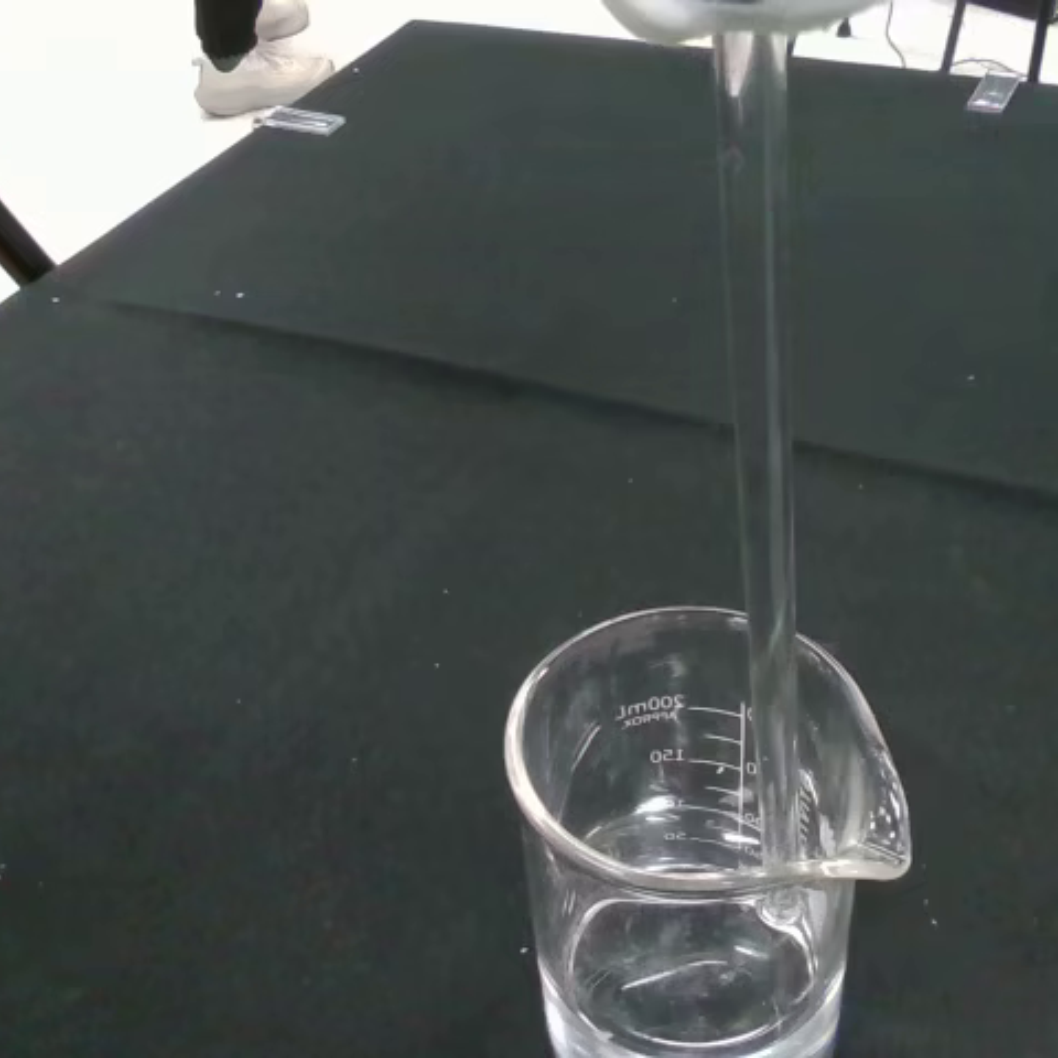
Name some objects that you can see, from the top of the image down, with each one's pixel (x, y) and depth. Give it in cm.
- white shoe: [272, 73]; 256.3 cm
- clear plastic clip: [992, 93]; 68.0 cm
- clear plastic clip: [322, 124]; 70.7 cm
- clear glass beaker: [662, 924]; 25.4 cm

